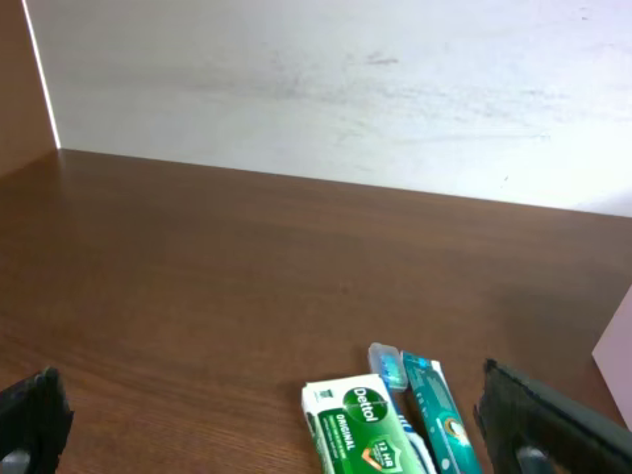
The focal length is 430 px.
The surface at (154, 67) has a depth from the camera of 25 inches.
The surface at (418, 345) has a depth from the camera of 14 inches.
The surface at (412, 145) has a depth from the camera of 24 inches.
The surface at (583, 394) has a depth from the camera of 13 inches.
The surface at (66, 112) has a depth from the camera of 27 inches.
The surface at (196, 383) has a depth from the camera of 12 inches.
